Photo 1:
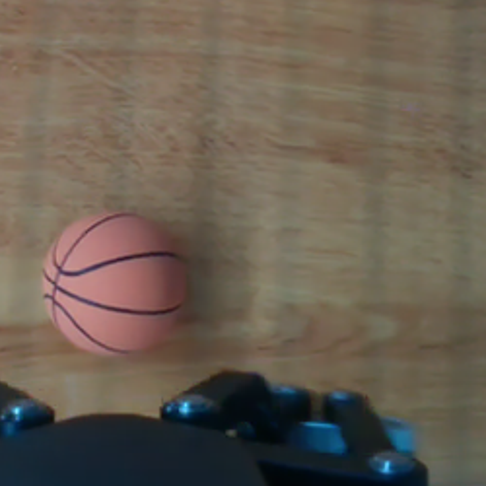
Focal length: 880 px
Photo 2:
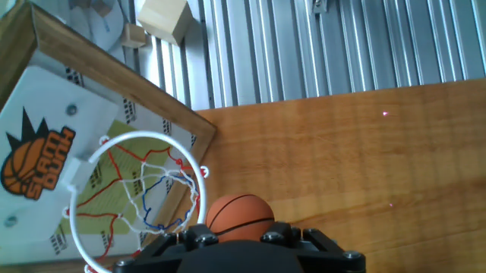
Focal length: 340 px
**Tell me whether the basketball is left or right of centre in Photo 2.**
left

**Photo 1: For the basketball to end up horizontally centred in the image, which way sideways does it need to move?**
right

